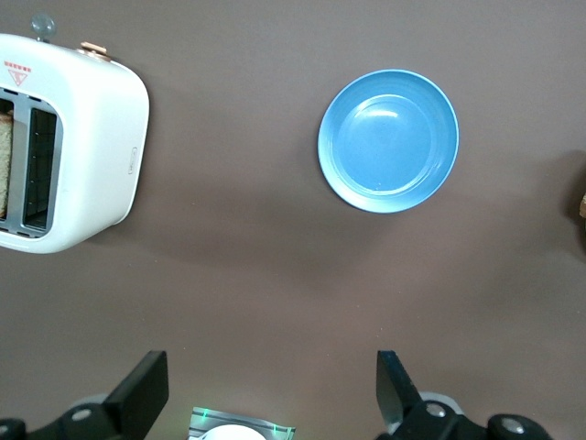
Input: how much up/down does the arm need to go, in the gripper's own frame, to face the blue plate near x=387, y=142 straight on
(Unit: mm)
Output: 149 up
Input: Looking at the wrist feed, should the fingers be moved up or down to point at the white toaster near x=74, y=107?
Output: up
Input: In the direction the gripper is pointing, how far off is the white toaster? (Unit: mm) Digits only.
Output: 202
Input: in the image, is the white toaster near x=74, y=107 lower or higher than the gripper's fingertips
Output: higher
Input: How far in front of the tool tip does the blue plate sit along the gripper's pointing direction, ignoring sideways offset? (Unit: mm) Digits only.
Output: 368
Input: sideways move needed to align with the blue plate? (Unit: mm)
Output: 143 right
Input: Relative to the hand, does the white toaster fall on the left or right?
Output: left
